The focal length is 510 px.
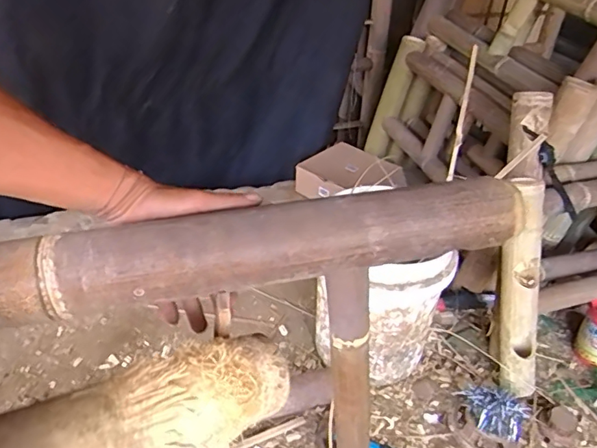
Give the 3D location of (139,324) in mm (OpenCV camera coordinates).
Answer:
(-410, 261, 1324)

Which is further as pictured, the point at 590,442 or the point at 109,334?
the point at 109,334

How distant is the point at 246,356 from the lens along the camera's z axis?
0.430 metres

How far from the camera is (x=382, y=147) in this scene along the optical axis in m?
1.766

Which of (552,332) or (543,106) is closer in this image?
(543,106)

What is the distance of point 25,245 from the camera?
1.360ft

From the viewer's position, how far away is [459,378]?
1200 millimetres

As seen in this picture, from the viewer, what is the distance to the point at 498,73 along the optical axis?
4.630 ft

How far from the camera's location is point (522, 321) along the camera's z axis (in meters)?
1.084

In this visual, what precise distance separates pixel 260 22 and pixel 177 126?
2.636ft

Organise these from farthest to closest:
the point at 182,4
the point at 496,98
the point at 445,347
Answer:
the point at 182,4 → the point at 496,98 → the point at 445,347

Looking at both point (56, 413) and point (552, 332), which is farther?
point (552, 332)

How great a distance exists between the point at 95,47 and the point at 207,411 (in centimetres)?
167.8

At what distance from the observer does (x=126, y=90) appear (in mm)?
1808

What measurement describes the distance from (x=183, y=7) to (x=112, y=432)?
5.130 ft

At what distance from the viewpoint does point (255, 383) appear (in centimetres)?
42.2

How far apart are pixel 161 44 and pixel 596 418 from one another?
163.9 centimetres

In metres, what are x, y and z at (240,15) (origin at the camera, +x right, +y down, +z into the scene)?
(-0.183, -0.659, 1.614)

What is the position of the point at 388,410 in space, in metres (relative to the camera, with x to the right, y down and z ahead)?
(0.199, 0.412, 1.131)

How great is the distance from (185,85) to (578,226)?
1.305m

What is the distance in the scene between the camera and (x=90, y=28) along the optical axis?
172.6 centimetres

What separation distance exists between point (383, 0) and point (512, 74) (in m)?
0.710

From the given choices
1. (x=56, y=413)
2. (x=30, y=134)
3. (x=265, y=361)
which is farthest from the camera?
(x=265, y=361)
